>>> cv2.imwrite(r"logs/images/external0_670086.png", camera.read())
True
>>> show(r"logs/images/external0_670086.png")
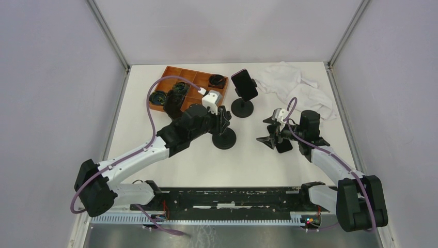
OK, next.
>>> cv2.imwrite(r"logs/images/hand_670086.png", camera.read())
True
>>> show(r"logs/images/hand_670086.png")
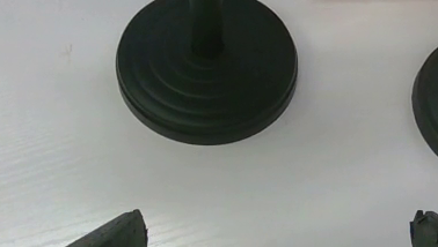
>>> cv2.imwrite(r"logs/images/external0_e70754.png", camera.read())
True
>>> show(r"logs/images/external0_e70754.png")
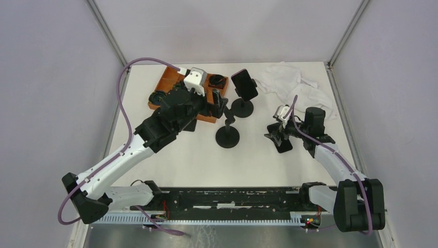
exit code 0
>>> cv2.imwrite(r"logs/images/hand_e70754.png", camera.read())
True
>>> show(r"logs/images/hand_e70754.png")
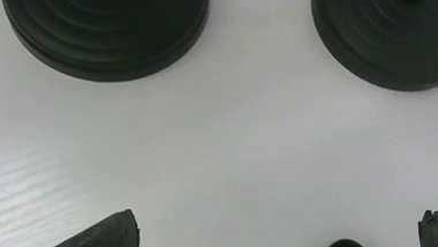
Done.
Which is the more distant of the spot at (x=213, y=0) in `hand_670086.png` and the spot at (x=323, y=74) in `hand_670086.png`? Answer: the spot at (x=323, y=74) in `hand_670086.png`
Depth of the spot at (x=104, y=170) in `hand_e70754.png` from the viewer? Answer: 10.5 inches
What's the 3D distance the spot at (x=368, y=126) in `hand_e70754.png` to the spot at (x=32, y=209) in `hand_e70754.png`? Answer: 7.3 inches
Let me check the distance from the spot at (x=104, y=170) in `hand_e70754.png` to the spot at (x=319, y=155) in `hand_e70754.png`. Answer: 4.6 inches
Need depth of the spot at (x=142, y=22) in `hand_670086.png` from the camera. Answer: 12.9 inches
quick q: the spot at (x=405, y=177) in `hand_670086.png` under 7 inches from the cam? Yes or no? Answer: no
